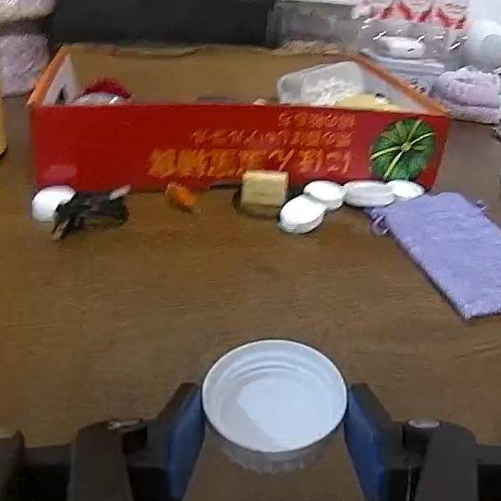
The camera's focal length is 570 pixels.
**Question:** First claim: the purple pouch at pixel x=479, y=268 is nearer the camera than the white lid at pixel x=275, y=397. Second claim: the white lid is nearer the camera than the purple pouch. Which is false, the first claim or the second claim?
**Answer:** the first claim

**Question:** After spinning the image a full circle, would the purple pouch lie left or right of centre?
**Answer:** right

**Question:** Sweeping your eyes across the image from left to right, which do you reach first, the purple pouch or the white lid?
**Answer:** the white lid

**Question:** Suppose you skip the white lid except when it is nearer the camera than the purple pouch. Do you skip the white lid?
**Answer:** no

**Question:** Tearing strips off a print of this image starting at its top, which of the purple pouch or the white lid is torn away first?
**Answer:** the purple pouch

